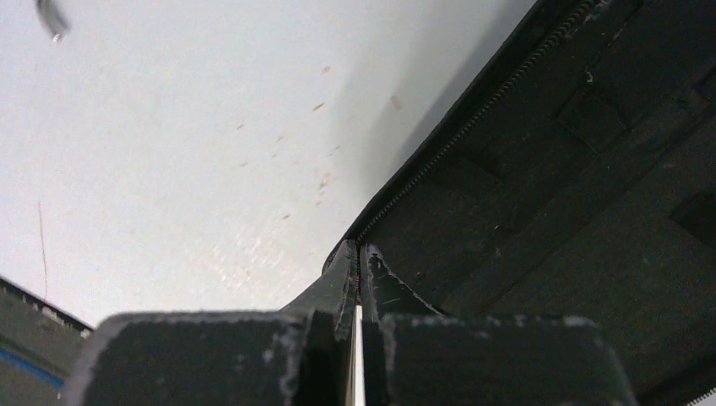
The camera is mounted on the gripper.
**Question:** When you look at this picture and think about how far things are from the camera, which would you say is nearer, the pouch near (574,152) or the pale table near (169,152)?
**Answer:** pouch

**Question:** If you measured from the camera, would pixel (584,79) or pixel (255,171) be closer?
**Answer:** pixel (584,79)

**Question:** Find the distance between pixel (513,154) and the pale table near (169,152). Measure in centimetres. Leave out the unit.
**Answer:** 17.6

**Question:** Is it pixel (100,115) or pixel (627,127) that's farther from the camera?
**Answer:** pixel (100,115)

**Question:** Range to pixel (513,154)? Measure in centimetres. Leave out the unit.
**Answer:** 17.0

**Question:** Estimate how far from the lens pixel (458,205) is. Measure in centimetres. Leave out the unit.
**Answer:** 18.1

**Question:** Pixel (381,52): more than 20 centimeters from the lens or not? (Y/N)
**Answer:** N.

